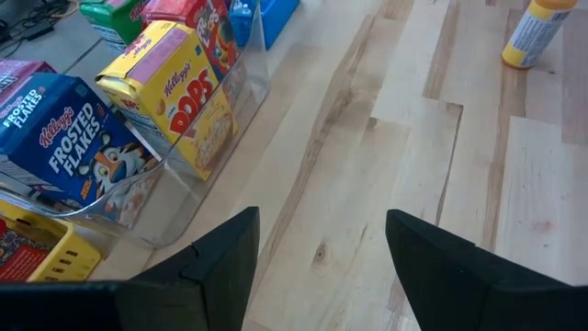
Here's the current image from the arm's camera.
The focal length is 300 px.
Operator: The blue box at (72, 151) would fall on which page of a book spread, left or right, if the image is printed as-is?
Robot: left
Operator: Suppose the blue box at (72, 151) gets flicked horizontally so it leaves the picture as soon as possible. Does it go left or right?
Robot: left
Operator: If the gripper visits the yellow-capped bottle at (524, 60) and then comes home, is the outward part of the trip rightward as seen from the wrist camera?
Robot: yes
